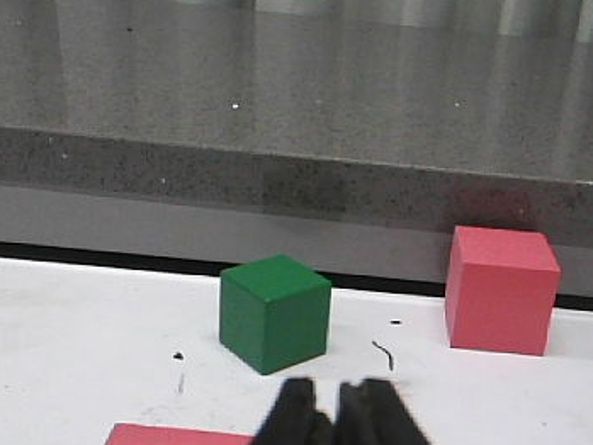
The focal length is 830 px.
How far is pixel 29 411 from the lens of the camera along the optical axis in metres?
0.439

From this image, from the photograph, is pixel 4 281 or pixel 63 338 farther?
pixel 4 281

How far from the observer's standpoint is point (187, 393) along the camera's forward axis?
1.510ft

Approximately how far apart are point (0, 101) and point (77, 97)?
5.5cm

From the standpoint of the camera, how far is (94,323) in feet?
1.728

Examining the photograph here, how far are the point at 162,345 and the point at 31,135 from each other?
0.587 ft

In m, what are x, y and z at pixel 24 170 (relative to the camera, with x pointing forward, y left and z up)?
(0.589, 0.186, 0.035)

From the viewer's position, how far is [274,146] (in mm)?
576

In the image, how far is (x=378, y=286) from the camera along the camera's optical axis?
597 millimetres

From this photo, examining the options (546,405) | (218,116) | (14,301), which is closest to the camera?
(546,405)

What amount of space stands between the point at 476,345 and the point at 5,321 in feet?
0.957

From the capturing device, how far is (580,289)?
0.578 m

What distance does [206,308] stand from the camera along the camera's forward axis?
552 millimetres

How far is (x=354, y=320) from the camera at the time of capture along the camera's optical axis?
1.800ft

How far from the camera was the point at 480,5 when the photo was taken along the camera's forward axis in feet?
3.762

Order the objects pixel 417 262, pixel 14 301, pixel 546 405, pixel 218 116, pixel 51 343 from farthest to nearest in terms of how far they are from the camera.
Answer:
pixel 218 116 > pixel 417 262 > pixel 14 301 > pixel 51 343 > pixel 546 405

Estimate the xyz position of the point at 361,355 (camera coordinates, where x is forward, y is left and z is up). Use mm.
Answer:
(506, -39, -82)

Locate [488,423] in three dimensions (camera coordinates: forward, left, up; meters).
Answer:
(0.447, -0.105, -0.110)

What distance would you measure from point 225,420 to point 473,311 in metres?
0.170

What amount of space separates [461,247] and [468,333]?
55 mm

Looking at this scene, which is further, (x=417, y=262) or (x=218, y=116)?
(x=218, y=116)

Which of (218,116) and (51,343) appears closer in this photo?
(51,343)

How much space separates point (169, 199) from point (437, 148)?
0.637 feet
